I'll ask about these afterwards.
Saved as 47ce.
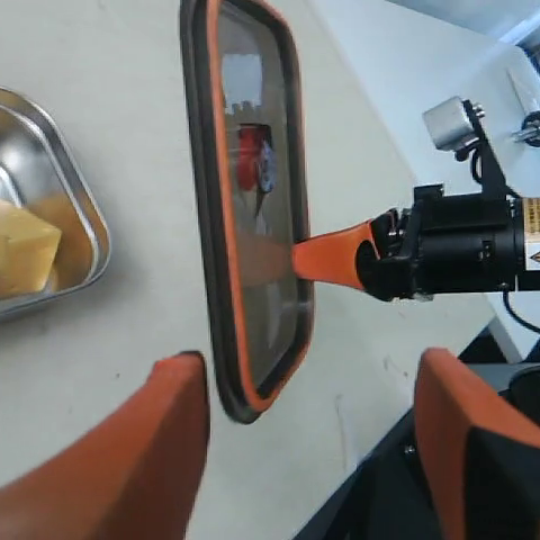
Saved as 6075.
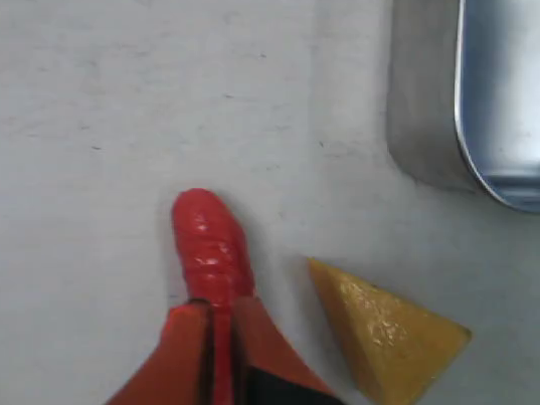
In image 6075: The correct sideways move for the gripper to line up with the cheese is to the right.
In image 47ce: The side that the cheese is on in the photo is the left.
